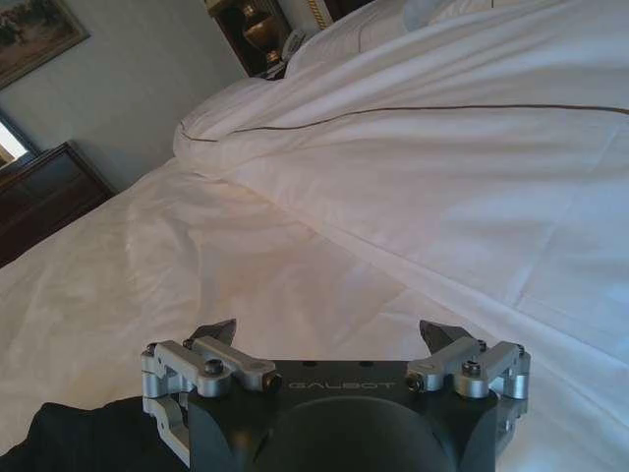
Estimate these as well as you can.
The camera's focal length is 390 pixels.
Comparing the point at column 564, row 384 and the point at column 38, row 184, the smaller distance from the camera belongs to the point at column 564, row 384.
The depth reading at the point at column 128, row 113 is 3.2 metres.
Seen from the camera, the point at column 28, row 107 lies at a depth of 2.9 metres.
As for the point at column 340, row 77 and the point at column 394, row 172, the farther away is the point at column 340, row 77.
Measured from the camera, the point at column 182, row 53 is 3.3 metres away.
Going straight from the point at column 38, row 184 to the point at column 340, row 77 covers 2.8 metres.
